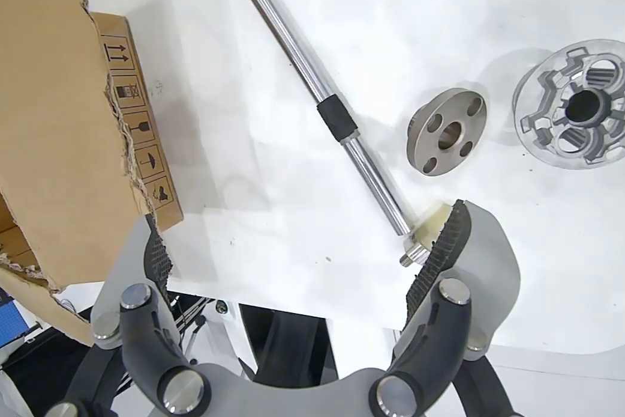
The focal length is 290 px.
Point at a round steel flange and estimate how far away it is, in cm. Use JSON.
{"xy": [446, 132], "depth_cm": 17.7}
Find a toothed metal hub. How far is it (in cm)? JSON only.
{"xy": [588, 105], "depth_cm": 11.4}
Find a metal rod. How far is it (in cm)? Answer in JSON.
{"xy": [328, 113], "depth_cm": 22.3}
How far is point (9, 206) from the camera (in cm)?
22.1
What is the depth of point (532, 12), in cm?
15.6
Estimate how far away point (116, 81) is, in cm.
29.0
